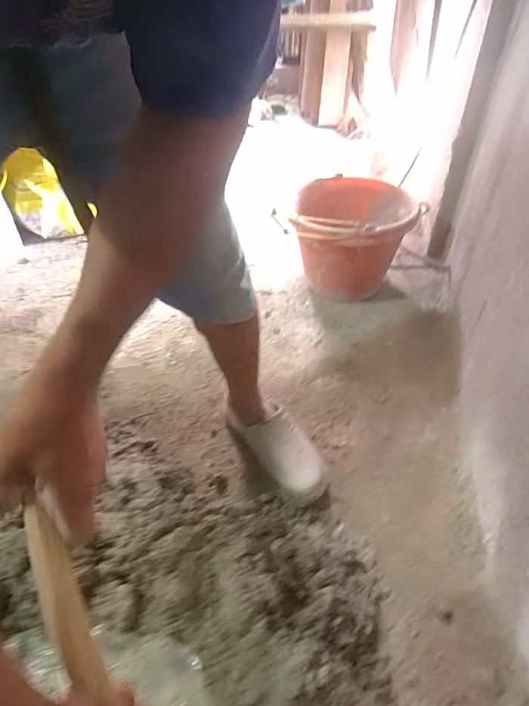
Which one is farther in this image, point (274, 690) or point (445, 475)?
point (445, 475)

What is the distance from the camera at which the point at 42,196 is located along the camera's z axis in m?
1.232

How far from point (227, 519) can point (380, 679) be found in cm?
27.1

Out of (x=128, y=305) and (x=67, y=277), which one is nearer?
(x=128, y=305)

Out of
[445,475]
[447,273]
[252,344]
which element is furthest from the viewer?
[447,273]

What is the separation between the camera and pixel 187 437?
83.4cm

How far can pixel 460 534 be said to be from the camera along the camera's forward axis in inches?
27.62

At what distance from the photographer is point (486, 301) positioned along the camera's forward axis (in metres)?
0.777

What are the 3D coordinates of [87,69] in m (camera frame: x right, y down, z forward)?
(-0.159, -0.254, 0.409)

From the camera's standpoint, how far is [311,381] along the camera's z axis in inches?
36.50

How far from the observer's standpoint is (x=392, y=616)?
2.068ft

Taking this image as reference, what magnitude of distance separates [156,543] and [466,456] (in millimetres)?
513

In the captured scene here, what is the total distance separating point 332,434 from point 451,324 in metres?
0.379

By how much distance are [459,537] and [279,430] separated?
12.59 inches

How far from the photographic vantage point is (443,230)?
43.32 inches

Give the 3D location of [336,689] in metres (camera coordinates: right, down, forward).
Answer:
(0.078, 0.366, 0.496)

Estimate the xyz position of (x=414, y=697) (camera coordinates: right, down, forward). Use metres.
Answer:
(0.185, 0.424, 0.563)

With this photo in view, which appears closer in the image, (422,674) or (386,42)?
(422,674)

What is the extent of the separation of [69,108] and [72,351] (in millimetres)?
250

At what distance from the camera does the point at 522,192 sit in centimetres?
68.3

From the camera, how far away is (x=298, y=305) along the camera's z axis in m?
1.098

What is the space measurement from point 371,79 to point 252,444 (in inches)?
61.19

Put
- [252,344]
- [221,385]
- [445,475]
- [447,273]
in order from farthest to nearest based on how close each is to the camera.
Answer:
1. [447,273]
2. [221,385]
3. [445,475]
4. [252,344]
